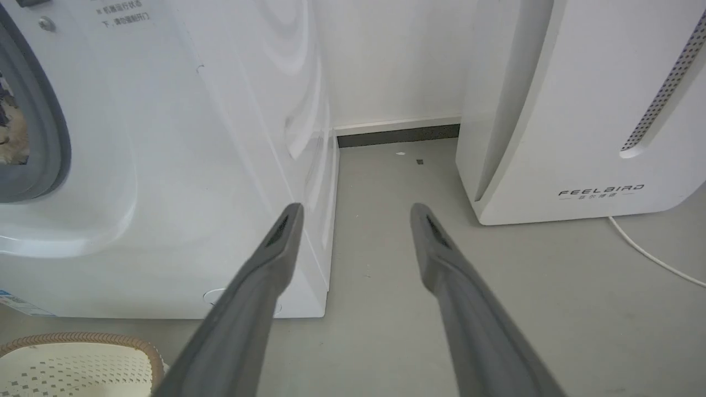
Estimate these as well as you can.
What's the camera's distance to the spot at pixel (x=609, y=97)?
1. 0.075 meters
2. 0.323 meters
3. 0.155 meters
2. 0.323 meters
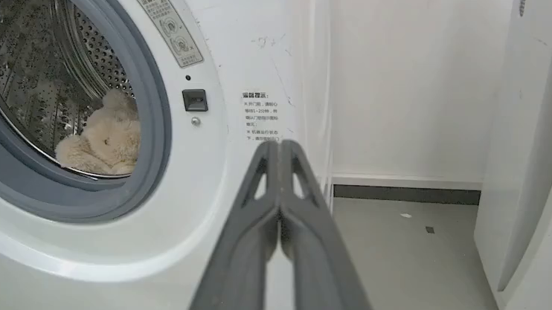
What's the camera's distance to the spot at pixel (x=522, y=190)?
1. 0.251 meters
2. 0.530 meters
2. 0.530 meters
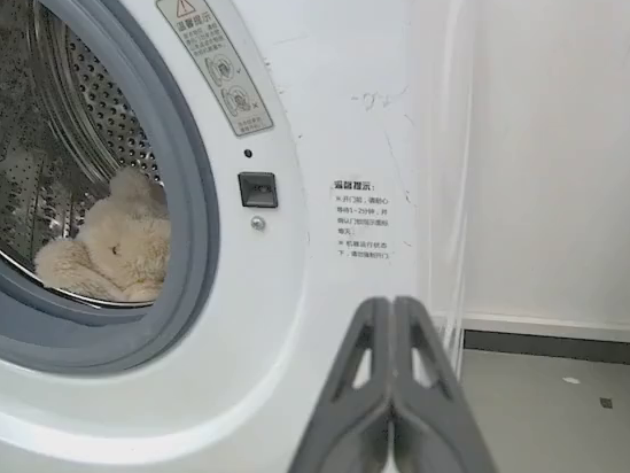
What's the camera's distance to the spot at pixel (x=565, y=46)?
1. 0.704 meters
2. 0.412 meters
1. 0.704 meters
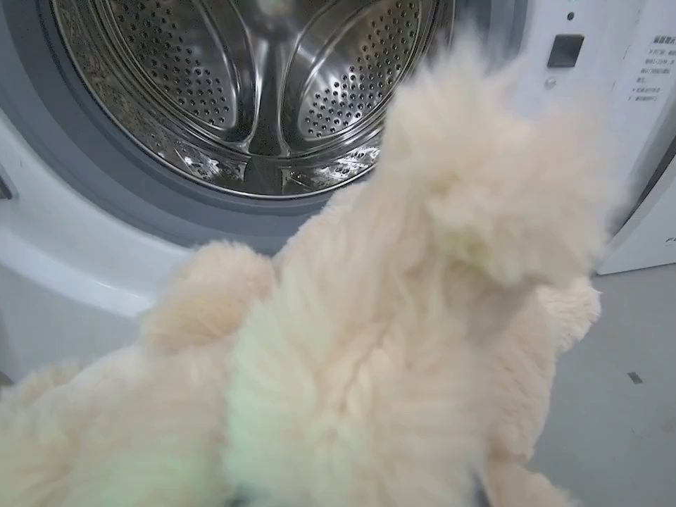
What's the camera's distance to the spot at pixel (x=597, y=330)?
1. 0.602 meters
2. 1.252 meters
1. 0.602 meters
